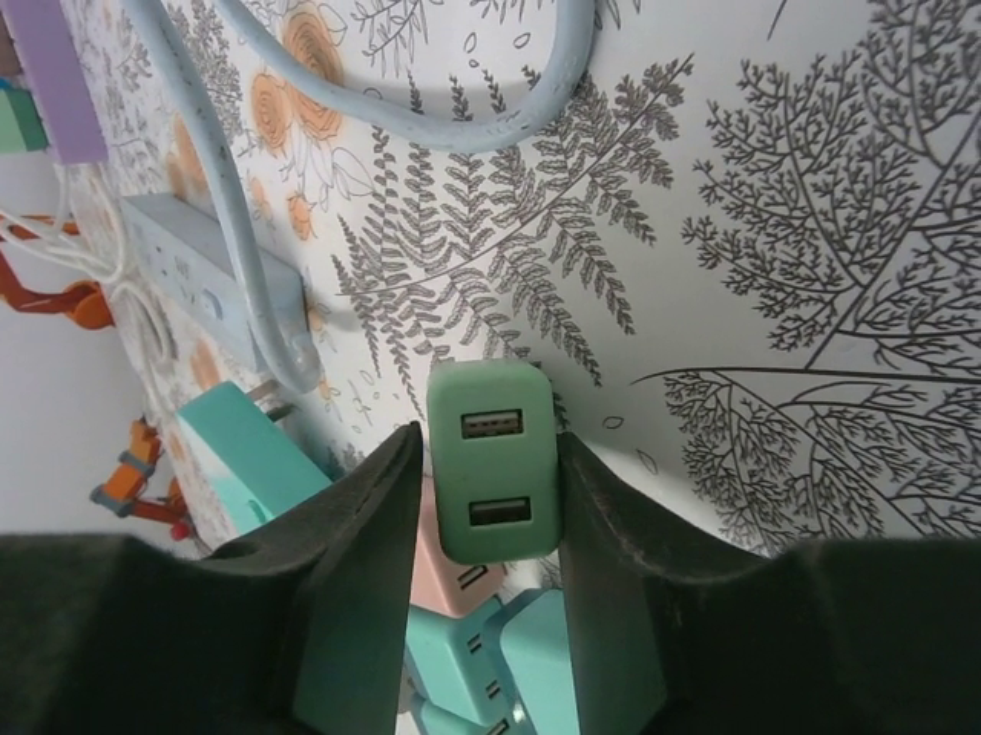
- If the image were rotated 90 degrees counterclockwise, would the green plug near (492, 420) be above or below the socket near (178, 244)?
- above
- Suppose the picture is mirrored top-to-bottom. Is the green plug near (492, 420) then to the left or right of the socket near (178, 244)?
- right
